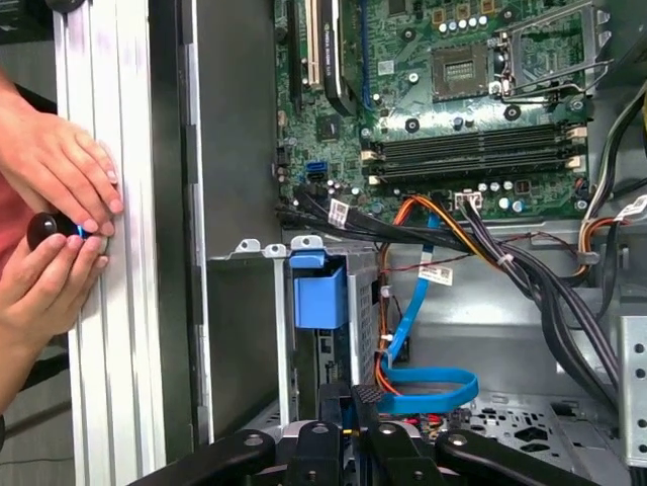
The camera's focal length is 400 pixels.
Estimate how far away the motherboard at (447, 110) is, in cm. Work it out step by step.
True span ≈ 25.0 cm
Opposite edges: (277, 110), (589, 110)
Span in pixels = 589 - 277 = 312 px
Distance from the camera = focal length * true span / span in pixels = 400 * 25.0 / 312 = 32.1 cm
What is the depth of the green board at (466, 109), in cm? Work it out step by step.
True span ≈ 24.7 cm
Opposite edges: (278, 109), (586, 109)
Span in pixels = 586 - 278 = 308 px
Distance from the camera = focal length * true span / span in pixels = 400 * 24.7 / 308 = 32.1 cm
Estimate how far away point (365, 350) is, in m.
0.239
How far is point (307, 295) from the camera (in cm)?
20.9
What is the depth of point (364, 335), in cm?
23.6
